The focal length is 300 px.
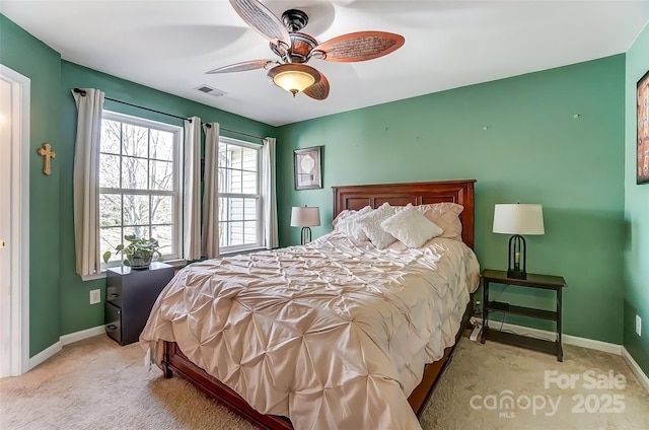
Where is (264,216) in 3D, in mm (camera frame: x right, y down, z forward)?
(-937, 24, 4723)

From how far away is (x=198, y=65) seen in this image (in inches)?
113

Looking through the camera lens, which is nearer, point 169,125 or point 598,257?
point 598,257

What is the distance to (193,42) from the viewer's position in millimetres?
2461

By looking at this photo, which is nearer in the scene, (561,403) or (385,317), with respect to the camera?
(385,317)

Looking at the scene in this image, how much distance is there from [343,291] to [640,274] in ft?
7.68

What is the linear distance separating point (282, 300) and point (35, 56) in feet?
9.14

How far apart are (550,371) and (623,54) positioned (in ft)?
8.87

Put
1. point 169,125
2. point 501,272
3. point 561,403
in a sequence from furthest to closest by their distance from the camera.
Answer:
point 169,125 → point 501,272 → point 561,403

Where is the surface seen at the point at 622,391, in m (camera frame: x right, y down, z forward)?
(2.01, 1.19, 2.05)

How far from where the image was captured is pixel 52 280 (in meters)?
2.61

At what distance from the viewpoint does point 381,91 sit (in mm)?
3510

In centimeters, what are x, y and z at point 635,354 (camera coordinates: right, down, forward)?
(237, 106, 232)

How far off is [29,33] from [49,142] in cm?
81

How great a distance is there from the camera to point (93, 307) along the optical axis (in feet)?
9.79

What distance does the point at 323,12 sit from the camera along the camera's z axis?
2035mm

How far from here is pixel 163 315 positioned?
2.07 metres

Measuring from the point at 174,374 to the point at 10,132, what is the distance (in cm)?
216

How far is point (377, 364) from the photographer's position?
1.21 meters

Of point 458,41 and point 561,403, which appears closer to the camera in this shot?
point 561,403

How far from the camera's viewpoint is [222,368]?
1.68m

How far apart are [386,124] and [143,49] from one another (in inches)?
106

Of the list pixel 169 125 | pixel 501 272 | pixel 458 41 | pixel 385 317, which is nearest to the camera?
pixel 385 317
